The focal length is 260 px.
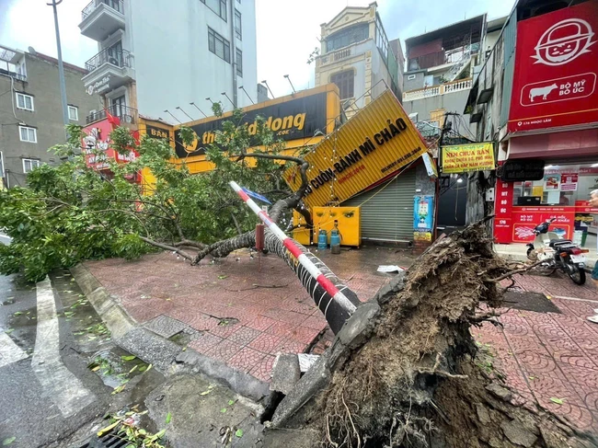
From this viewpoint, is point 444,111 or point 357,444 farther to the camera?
point 444,111

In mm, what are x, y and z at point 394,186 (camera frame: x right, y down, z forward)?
(3110, -1232, 8367)

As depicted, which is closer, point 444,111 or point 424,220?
point 424,220

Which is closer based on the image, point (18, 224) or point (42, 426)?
point (42, 426)

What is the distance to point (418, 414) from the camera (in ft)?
4.31

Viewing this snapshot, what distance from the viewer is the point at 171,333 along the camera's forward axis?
3.13m

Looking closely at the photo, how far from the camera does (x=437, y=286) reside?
1.40 m

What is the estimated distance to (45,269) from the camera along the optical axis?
5770 millimetres

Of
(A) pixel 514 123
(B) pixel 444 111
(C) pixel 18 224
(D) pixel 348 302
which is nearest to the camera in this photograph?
(D) pixel 348 302

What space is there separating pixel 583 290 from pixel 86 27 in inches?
980

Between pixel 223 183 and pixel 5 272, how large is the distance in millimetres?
5385

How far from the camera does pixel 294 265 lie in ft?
11.5

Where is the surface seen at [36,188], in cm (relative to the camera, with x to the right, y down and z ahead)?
(-669, -91, 653)

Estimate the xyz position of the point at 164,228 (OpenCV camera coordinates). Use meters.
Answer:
(-4.36, 0.15, 8.28)

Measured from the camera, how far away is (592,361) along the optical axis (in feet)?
7.80

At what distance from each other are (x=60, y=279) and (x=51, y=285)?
0.56 m

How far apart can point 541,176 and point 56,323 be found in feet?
35.9

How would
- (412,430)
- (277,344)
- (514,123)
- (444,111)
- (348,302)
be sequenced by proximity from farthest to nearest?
(444,111) > (514,123) > (277,344) > (348,302) > (412,430)

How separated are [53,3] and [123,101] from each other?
671cm

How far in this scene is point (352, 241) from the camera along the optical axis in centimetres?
818

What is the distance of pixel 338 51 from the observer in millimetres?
20375

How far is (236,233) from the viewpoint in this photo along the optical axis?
25.5 ft

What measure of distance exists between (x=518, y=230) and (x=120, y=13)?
22398 mm
